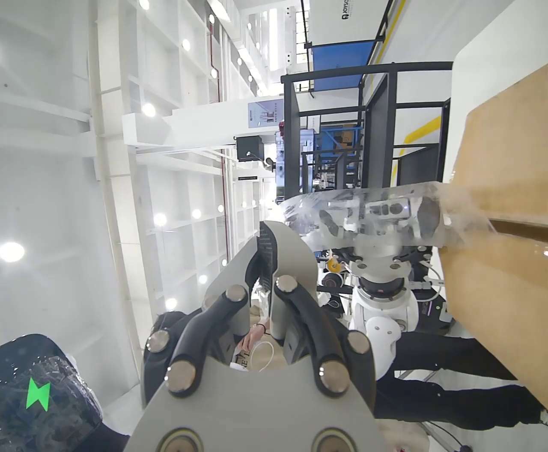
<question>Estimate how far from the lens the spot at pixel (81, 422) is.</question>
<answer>0.293 metres from the camera.</answer>
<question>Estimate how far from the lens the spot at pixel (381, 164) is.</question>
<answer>0.706 metres from the camera.</answer>
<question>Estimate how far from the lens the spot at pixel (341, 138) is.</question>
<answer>3.538 metres from the camera.</answer>
